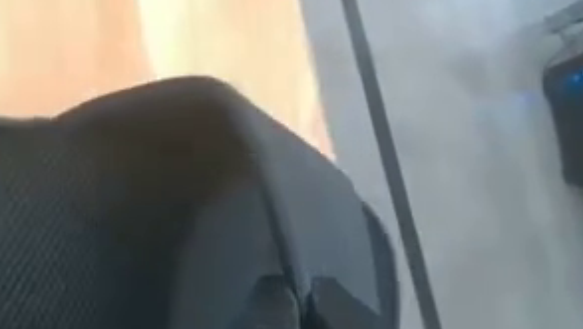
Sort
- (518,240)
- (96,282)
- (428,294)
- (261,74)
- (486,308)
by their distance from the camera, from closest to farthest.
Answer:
(96,282)
(261,74)
(428,294)
(486,308)
(518,240)

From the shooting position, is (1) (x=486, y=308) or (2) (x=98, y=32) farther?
(1) (x=486, y=308)

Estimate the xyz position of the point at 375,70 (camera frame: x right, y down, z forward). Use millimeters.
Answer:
(227, -258, 1875)

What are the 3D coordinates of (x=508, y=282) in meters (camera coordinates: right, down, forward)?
(0.648, 0.356, 2.021)

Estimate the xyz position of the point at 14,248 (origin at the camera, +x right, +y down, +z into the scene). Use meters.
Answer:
(-0.058, 0.017, 0.130)

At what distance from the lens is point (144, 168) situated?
14.9 centimetres

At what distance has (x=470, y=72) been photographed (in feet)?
7.352

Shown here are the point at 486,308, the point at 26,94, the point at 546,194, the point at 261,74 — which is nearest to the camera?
the point at 26,94

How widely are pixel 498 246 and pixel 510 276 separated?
9.9 cm

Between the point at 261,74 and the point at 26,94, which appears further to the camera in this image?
the point at 261,74

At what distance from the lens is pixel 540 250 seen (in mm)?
2210

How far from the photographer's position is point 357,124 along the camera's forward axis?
1.742 m

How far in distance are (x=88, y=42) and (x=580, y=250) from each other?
2468 millimetres

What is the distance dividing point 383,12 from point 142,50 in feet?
6.025

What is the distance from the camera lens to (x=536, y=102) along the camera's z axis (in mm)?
2513

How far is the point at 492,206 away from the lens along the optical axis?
208.5 cm

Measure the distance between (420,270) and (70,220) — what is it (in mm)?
1667

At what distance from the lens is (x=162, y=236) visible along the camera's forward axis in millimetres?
148

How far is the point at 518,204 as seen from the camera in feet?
7.209

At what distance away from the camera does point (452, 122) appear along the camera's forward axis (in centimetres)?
206.6

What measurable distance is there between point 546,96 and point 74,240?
2.658m

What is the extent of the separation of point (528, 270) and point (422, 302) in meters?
0.575

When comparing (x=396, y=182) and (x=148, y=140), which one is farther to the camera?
(x=396, y=182)
